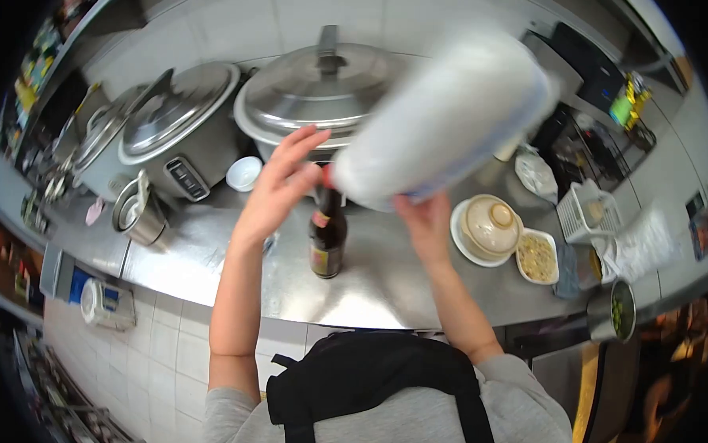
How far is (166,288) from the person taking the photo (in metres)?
0.525

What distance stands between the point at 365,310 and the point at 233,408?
21.48 inches

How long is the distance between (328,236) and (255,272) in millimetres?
165

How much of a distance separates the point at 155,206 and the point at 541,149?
1.339m

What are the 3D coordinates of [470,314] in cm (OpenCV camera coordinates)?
(17.2, 13.7, 31.2)

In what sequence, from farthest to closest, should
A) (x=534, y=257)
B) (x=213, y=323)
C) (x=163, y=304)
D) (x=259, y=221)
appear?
(x=163, y=304), (x=534, y=257), (x=213, y=323), (x=259, y=221)

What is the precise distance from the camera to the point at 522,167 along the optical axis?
0.621 metres

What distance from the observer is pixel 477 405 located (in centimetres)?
15.9

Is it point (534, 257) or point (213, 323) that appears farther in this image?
point (534, 257)

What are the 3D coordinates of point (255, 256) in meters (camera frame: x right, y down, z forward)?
(-0.107, 0.037, 0.247)

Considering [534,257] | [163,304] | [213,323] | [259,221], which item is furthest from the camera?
[163,304]

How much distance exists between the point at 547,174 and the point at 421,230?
2.048ft

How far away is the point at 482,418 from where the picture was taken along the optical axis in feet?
0.468

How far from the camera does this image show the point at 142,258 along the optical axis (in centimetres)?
54.8

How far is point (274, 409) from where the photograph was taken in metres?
0.177

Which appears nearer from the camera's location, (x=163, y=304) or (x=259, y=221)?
(x=259, y=221)

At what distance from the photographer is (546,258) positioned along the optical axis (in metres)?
0.468

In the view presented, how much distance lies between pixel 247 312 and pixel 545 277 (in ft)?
2.128

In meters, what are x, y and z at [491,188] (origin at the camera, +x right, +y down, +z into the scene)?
(0.483, -0.117, 0.756)

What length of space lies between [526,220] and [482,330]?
531mm

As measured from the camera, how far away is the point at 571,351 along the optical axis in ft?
1.197

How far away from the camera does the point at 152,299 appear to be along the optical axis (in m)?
1.231
